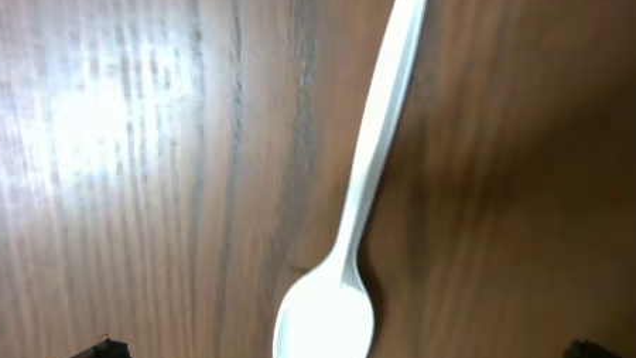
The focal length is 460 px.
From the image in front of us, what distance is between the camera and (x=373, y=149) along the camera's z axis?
0.17 m

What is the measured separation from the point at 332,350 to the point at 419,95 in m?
0.11

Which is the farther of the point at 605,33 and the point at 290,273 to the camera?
the point at 290,273

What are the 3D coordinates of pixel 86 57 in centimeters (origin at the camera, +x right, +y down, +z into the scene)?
(-8.2, -4.3, 17.1)

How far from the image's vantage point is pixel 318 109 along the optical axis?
0.559 ft

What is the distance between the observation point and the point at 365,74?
166 mm

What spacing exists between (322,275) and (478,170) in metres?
0.07

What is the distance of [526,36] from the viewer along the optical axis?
158 millimetres

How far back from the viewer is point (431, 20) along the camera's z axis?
16.0 cm

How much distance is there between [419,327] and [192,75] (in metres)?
0.14

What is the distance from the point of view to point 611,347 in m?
0.19

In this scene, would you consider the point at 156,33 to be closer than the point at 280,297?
Yes

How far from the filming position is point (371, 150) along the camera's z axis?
0.565 feet

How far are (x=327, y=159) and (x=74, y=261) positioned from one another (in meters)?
0.11

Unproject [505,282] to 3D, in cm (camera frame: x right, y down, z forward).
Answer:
(7.8, 4.3, 18.4)

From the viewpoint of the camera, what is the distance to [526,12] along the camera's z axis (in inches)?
6.16

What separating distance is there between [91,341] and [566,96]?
22.0cm

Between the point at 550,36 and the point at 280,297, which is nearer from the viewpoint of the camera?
the point at 550,36

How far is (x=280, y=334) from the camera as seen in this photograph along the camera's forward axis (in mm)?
189

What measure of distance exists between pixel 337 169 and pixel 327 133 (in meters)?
0.01

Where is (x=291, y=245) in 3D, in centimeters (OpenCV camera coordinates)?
(-1.0, 2.7, 18.5)
